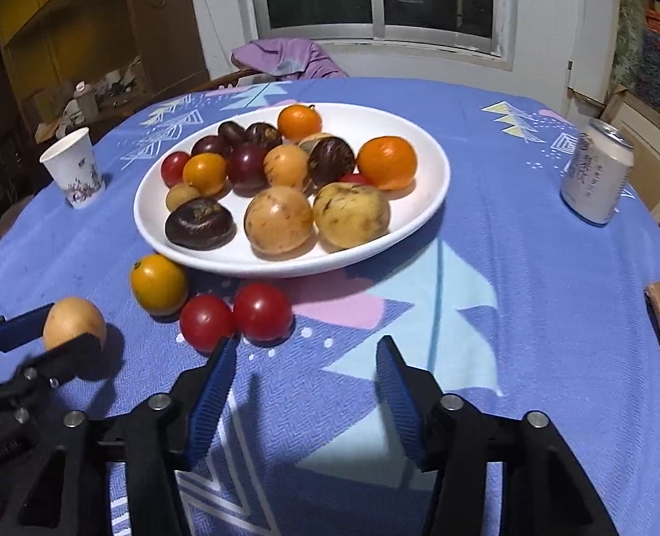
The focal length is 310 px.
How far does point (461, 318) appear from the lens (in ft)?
0.542

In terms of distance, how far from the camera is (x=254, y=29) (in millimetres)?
1084

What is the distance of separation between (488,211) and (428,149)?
72 mm

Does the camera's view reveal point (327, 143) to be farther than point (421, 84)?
No

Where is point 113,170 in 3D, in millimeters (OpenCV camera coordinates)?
(-300, -137, 338)

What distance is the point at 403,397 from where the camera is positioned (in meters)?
0.088

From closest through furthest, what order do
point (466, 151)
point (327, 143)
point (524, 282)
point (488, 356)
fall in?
1. point (488, 356)
2. point (524, 282)
3. point (327, 143)
4. point (466, 151)

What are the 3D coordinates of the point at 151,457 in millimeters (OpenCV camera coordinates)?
(-40, 44, 53)

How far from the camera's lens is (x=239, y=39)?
1.065 metres

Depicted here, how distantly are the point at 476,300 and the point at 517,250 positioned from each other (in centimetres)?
6.7

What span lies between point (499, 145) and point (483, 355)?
0.931ft

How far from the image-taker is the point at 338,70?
0.861 m

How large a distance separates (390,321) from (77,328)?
17.6 cm

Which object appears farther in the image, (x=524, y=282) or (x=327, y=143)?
(x=327, y=143)

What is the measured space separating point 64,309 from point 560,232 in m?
0.363

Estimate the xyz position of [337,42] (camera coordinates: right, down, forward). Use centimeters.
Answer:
(5.1, -99.3, 109.6)

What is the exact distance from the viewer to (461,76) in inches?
40.49

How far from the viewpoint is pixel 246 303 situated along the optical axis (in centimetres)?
15.0

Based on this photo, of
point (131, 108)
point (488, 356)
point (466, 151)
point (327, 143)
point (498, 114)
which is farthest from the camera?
point (131, 108)

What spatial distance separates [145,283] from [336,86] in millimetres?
443

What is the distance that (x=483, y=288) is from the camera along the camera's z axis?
175 mm

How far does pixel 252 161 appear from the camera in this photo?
224 mm

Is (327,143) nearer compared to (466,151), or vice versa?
(327,143)
